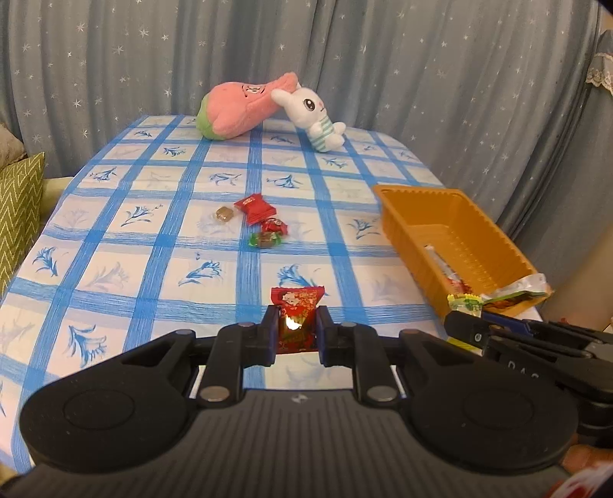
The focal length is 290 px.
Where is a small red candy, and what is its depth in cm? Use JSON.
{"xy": [269, 225], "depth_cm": 38.7}
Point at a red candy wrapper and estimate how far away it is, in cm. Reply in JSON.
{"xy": [297, 303], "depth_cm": 14.9}
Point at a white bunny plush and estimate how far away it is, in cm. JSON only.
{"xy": [303, 106], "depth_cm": 54.1}
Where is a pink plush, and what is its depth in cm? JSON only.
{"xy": [233, 108], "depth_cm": 53.1}
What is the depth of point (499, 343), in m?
0.110
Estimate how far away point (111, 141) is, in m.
0.544
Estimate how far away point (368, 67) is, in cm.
74.0
